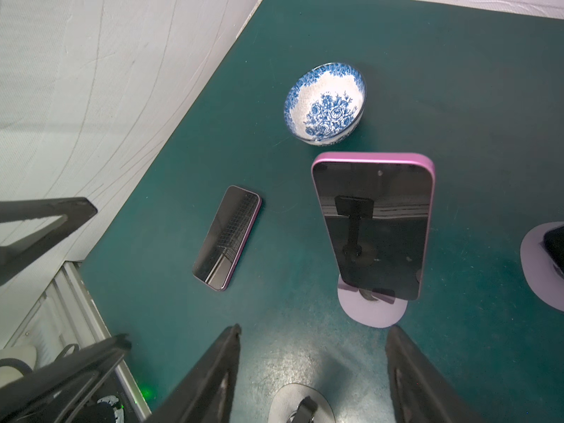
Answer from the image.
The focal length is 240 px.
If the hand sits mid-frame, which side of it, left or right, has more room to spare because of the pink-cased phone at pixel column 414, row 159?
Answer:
Left.
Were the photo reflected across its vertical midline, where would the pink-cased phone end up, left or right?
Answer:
Left.
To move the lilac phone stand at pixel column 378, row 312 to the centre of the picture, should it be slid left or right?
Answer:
Left.
